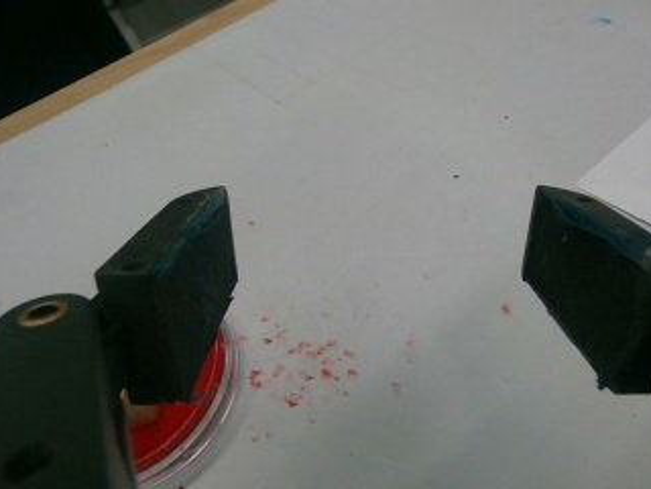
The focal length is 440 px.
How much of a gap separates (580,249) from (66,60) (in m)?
1.87

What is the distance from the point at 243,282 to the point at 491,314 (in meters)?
0.12

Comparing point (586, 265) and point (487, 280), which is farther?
point (487, 280)

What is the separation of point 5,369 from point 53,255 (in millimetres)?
232

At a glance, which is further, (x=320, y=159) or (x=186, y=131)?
(x=186, y=131)

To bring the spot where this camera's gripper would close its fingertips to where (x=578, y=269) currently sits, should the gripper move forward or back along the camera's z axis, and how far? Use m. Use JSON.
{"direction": "back", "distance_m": 0.021}

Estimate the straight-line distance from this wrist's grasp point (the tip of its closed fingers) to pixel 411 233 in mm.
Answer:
108

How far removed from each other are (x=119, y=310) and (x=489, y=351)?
0.446ft

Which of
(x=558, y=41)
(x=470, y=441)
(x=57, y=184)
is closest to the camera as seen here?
(x=470, y=441)

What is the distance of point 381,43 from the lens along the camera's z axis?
0.33m

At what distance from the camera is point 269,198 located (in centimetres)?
25.2

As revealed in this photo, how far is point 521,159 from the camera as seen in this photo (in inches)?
8.79

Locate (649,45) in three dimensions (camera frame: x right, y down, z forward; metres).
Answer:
(0.200, -0.122, 0.256)

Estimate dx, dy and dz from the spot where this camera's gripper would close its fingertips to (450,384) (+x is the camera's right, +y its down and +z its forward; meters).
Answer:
(0.034, 0.057, 0.055)

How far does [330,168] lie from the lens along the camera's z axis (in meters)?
0.26

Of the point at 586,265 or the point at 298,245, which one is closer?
the point at 586,265

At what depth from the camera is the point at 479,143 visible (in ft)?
0.78

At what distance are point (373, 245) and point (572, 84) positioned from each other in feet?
0.53

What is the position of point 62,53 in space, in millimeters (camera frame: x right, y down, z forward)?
(-890, -646, 1559)

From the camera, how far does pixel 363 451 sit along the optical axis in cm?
15.5

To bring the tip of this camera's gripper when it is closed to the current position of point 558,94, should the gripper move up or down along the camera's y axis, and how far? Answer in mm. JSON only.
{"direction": "up", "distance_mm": 83}

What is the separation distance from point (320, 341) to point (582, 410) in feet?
0.33

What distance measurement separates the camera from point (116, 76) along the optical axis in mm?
432

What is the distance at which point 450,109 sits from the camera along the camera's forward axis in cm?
26.4

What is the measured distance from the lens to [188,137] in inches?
12.31

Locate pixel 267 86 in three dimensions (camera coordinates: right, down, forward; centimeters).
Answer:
(-4.2, -11.7, 33.1)

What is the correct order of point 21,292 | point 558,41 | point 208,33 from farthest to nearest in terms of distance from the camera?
point 208,33 > point 558,41 > point 21,292
